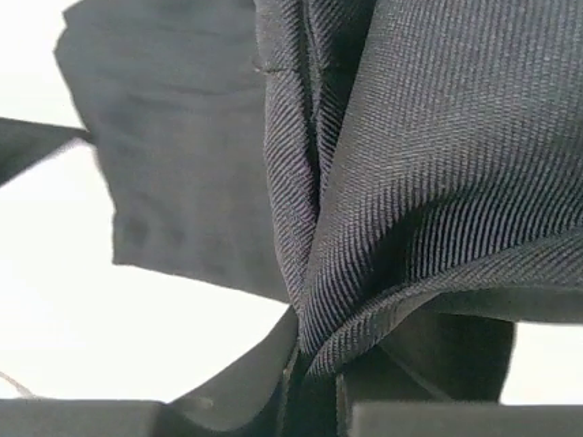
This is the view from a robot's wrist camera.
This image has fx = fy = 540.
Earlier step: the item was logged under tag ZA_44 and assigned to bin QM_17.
Query: Between the spot at (497, 154) and the spot at (413, 270), what's the distance, in centimeters?
Result: 2.8 centimetres.
Query: Measured from the camera, is the spot at (342, 395) farther than the spot at (192, 237)? Reply YES or NO.
Result: NO.
Query: Tell me: the spot at (166, 301) or the spot at (413, 270), which is nearer the camera?
Result: The spot at (413, 270).
Query: which one is more distant the spot at (33, 188) or the spot at (497, 154)
Result: The spot at (33, 188).
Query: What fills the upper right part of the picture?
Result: Dark grey ribbed fabric, folded over.
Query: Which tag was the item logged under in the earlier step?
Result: ZA_44
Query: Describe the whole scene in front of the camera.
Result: Dark grey fabric with a fine ribbed texture hangs in folds close to the camera, bunched together near the dark gripper at the bottom. Another flat dark piece of material lies behind it on the left. The background is a bright, plain white surface.
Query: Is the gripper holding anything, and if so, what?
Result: Yes, dark ribbed fabric.
